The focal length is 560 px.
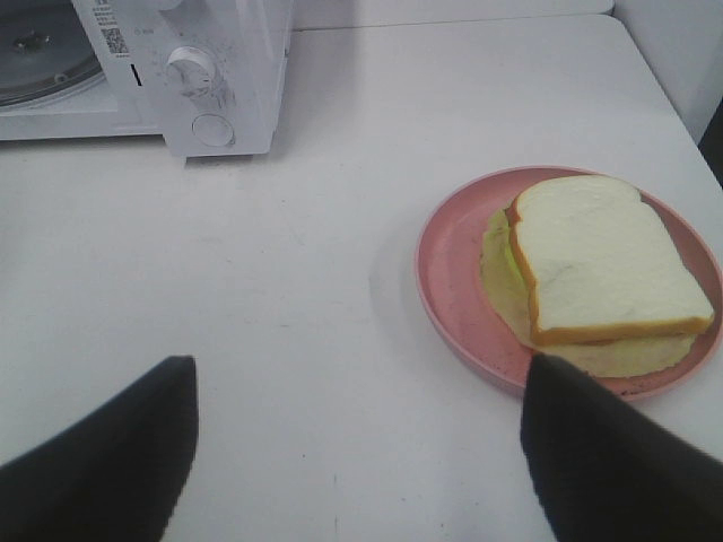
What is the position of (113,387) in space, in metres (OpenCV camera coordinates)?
(-0.172, 0.096, 0.396)

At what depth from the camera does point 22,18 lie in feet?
2.08

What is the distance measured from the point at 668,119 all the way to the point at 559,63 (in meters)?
0.13

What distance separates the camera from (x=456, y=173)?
0.52 metres

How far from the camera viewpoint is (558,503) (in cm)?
10.5

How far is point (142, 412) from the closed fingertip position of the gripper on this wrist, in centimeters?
4.6

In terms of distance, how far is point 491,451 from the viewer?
0.35 m

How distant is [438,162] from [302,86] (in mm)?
189

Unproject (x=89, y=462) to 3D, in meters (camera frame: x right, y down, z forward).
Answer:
(-0.036, 0.029, 0.076)

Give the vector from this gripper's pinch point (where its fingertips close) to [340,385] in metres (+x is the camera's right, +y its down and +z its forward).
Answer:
(-0.014, 0.062, 0.267)

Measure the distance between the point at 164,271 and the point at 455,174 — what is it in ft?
0.88

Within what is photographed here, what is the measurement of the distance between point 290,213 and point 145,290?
13.4cm

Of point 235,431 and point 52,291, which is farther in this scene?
point 52,291

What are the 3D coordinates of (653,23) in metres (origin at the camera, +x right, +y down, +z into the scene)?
(0.312, -0.242, 0.609)

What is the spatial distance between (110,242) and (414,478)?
0.32 meters

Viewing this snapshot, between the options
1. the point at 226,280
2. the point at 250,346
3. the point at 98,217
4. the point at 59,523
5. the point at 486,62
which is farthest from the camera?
the point at 486,62

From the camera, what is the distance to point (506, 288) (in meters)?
0.40

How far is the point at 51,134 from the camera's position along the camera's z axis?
21.39 inches

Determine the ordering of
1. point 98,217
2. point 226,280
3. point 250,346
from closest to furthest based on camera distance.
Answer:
point 250,346 < point 226,280 < point 98,217

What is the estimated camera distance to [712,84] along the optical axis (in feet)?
1.73

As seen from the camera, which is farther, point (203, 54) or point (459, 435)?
point (203, 54)

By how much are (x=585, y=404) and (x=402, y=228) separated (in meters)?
0.38

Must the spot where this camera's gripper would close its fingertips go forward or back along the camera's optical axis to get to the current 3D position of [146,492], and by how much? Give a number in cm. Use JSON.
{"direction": "back", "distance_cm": 2.7}

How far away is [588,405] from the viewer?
95 mm

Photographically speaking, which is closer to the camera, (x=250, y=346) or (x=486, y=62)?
(x=250, y=346)

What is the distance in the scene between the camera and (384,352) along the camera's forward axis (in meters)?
0.40

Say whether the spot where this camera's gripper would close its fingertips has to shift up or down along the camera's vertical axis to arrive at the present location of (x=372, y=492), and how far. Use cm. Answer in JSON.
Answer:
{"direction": "down", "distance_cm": 11.5}
